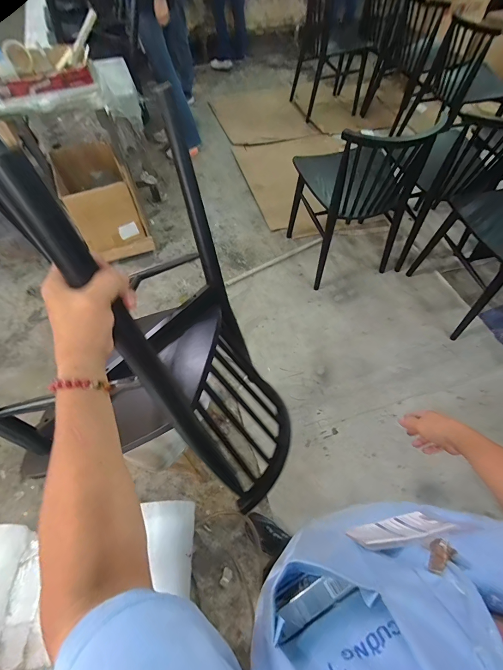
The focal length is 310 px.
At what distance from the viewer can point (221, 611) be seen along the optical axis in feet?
3.41

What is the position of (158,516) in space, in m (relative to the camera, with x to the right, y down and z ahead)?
(-0.174, 0.340, 0.583)

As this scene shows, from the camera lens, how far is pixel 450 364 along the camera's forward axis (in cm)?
146.9

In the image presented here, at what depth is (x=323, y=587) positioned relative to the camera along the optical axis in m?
0.25

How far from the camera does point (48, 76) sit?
3.546ft

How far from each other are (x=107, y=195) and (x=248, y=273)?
0.80 meters

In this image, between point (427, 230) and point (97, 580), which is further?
point (427, 230)

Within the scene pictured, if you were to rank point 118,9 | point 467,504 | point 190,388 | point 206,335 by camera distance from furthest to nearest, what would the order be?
point 118,9, point 467,504, point 206,335, point 190,388

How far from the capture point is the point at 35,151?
141.2 centimetres

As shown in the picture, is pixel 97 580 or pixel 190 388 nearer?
pixel 97 580

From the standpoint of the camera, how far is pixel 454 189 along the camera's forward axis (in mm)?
1439

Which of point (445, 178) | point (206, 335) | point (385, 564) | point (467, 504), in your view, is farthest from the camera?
point (445, 178)

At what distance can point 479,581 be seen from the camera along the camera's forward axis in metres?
0.19

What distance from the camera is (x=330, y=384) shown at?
57.45 inches

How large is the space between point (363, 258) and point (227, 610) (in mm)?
1819

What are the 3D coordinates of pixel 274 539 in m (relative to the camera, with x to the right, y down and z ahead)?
(0.080, 0.715, 1.091)

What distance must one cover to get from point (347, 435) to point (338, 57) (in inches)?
99.73

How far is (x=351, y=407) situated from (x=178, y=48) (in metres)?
2.65

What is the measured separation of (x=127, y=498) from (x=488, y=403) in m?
1.62

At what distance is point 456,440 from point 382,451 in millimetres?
858

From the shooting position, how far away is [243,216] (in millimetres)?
2054

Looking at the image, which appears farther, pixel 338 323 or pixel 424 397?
pixel 338 323

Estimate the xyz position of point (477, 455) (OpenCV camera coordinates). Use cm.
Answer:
(34.9, 18.5, 48.2)
